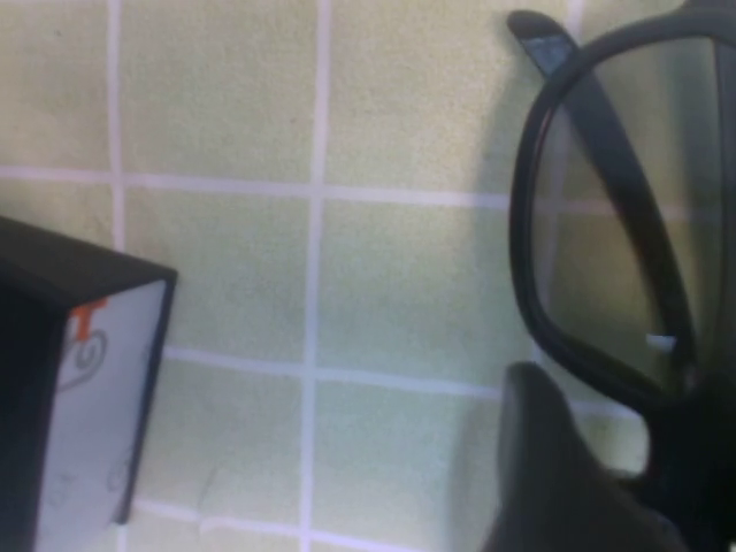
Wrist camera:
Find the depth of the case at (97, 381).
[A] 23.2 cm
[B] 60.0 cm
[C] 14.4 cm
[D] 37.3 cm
C
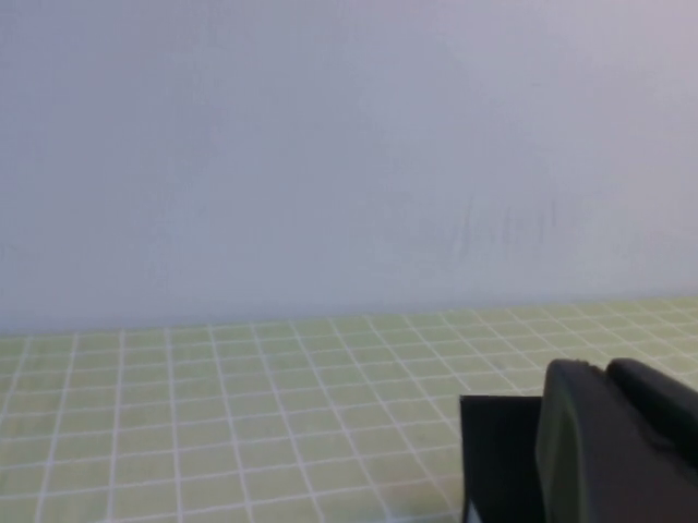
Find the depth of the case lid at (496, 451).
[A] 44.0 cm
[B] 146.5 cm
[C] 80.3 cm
A
